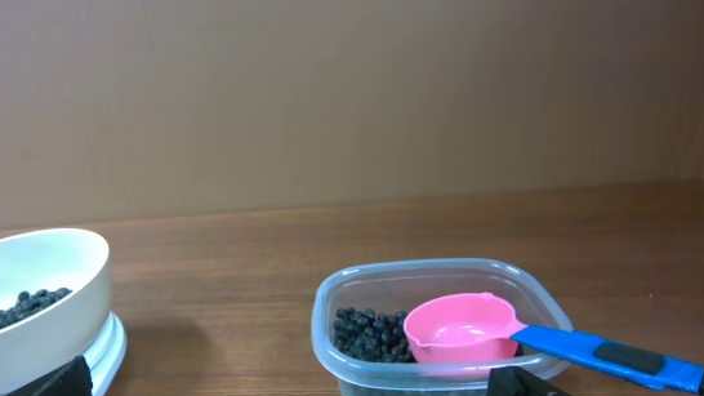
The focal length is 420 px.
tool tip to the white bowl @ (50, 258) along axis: 27.5 centimeters
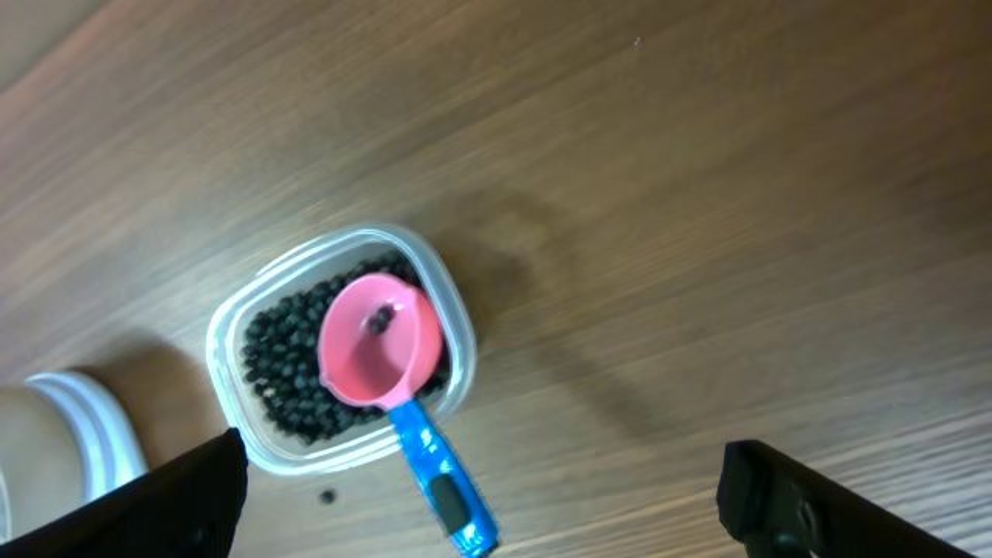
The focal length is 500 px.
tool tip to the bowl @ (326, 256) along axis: 18.8 centimeters
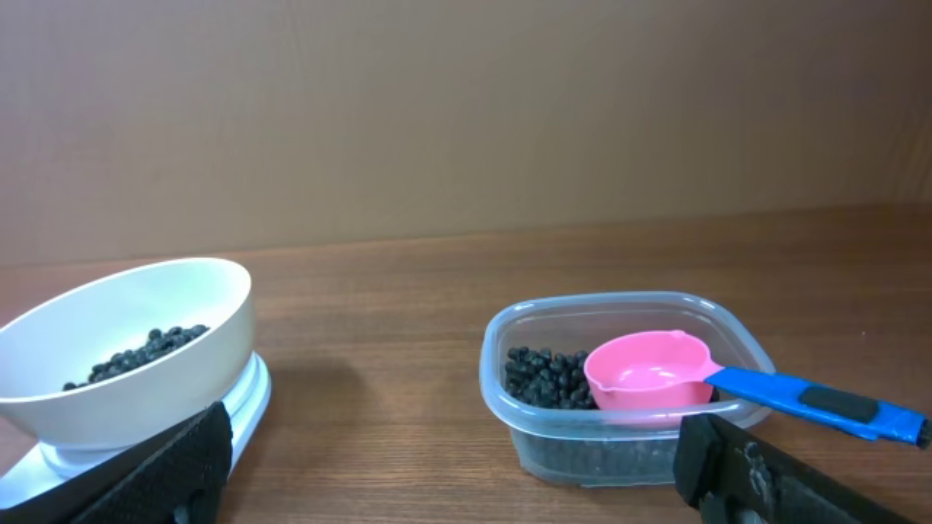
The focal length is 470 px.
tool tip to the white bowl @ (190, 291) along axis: 27.5 centimeters
